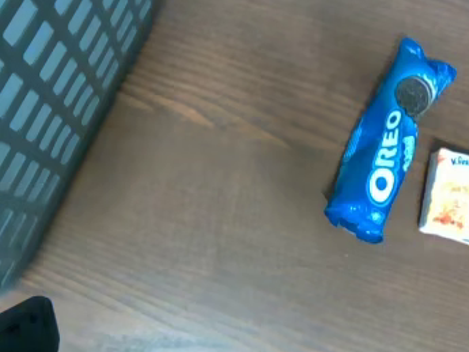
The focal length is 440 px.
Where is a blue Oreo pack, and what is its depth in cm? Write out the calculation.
Location: (379, 151)
Edges: (348, 229), (425, 57)
Span in the image = √((425 − 348)² + (229 − 57)²) = 188 px
Real span ≈ 17.7 cm
Distance from the camera = focal length × real span ÷ span in the image = 440 × 17.7 ÷ 188 = 41.4 cm
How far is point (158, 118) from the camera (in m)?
0.426
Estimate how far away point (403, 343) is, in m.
0.372
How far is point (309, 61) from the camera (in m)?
0.443
